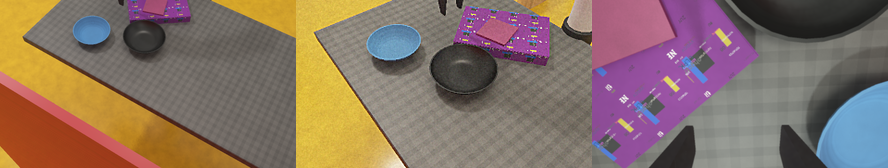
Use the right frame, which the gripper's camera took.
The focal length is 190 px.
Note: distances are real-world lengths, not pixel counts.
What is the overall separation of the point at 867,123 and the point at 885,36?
0.288 ft

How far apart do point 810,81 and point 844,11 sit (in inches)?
2.65

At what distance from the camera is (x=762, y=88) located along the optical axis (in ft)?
0.62

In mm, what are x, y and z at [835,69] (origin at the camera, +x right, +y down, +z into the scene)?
(93, -14, 187)

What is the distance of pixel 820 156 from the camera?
181 millimetres

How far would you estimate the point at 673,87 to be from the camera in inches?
6.12

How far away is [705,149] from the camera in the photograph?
0.679 feet

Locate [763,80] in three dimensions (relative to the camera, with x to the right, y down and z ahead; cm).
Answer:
(2.3, -0.3, 18.8)

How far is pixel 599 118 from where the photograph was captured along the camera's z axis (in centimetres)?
16.0

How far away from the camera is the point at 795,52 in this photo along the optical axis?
0.597ft

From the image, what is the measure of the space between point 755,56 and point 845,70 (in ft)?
0.32

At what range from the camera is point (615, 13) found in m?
0.13

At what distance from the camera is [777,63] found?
18.4cm

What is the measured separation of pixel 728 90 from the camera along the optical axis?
0.19 m

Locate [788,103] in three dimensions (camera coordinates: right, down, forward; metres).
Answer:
(0.050, 0.020, 0.195)

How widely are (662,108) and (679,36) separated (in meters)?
0.06
